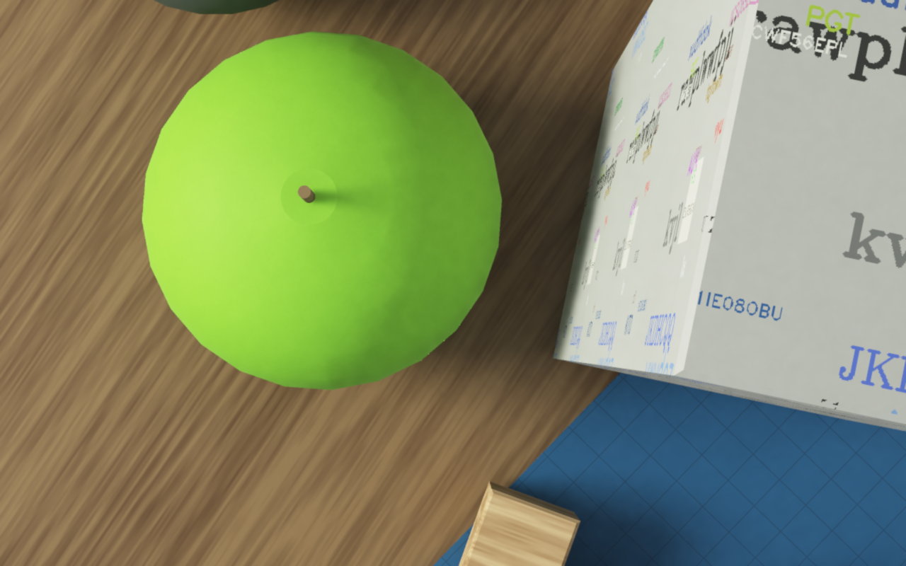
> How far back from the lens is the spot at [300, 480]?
Approximately 38.5 centimeters.
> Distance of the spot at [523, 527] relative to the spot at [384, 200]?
~8.8 centimeters
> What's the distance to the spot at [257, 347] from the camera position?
Approximately 32.9 centimeters.
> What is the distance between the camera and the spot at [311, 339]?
Roughly 32.5 centimeters.
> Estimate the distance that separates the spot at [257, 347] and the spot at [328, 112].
That's roughly 5.0 centimeters.
